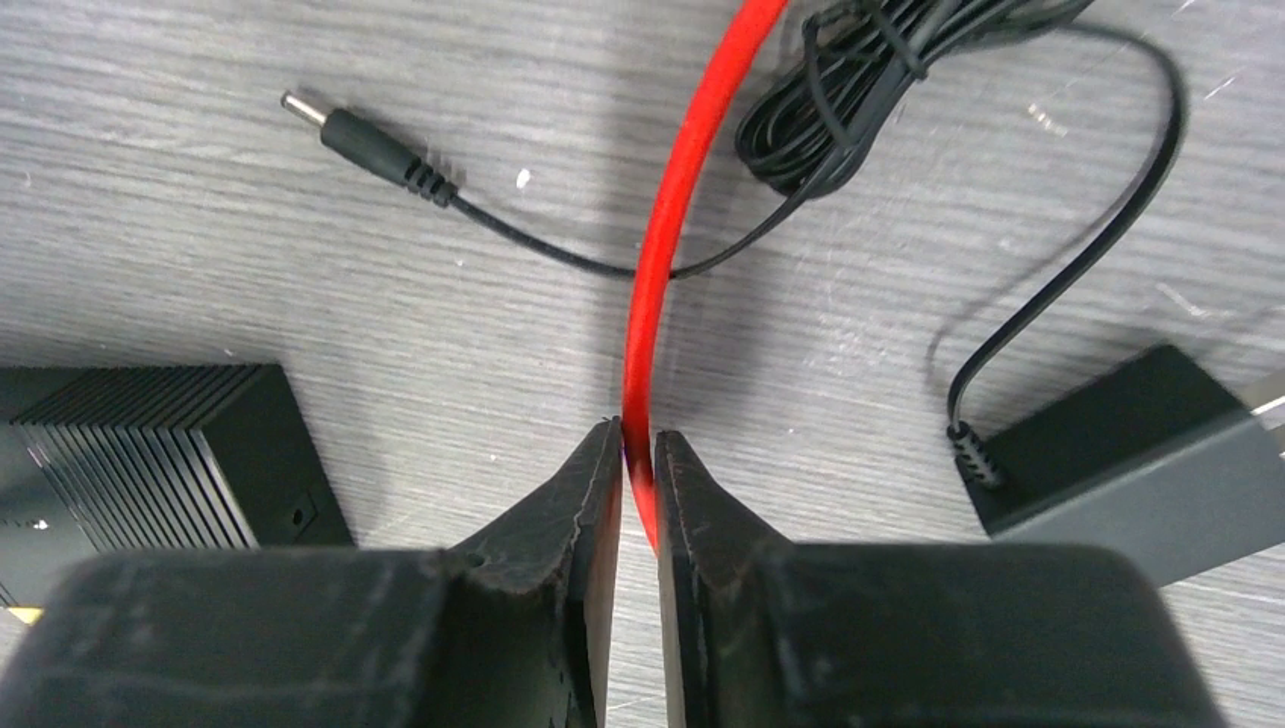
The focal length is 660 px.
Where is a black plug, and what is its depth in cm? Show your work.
Pixel: (1140, 466)
Endpoints: (1105, 376), (1179, 579)
Apparent size = √((1179 − 1105)² + (579 − 376)²) = 216 px
True size ≈ 4.1 cm
Distance = focal length × true size / apparent size = 660 × 4.1 / 216 = 12.5 cm
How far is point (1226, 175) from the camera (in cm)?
11.4
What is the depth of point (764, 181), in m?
0.117
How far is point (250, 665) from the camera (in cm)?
3.1
